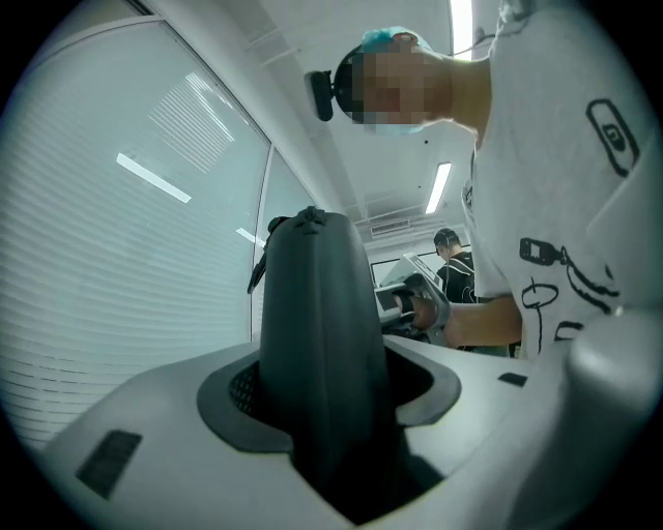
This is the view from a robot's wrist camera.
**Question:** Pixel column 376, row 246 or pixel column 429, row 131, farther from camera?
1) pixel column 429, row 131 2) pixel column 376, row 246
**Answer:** 2) pixel column 376, row 246

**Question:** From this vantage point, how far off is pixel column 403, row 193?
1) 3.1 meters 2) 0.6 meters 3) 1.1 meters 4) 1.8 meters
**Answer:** 1) 3.1 meters

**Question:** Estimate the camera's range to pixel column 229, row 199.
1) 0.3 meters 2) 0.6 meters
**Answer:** 2) 0.6 meters

